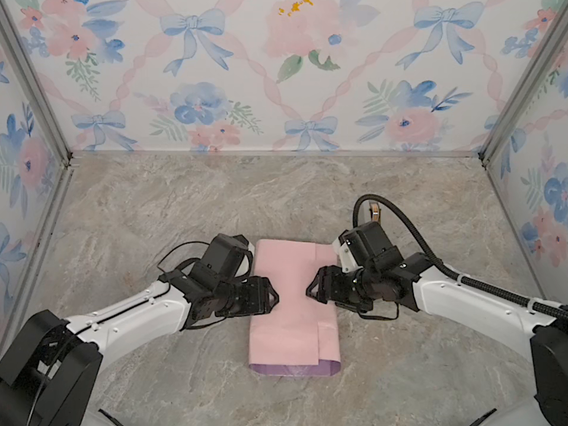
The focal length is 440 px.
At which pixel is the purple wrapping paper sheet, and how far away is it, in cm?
(300, 335), 83.7 cm
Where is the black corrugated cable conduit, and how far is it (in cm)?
(457, 274), 59.1 cm
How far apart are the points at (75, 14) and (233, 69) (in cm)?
37.1
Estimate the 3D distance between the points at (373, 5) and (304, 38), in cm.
16.2
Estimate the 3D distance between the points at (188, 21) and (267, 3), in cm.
17.8
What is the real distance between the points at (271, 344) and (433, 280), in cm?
33.9
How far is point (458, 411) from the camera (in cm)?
82.6
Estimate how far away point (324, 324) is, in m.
0.84
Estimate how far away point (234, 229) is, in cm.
108.7
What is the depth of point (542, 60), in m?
1.02
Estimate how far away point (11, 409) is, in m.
0.45
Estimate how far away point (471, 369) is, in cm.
87.4
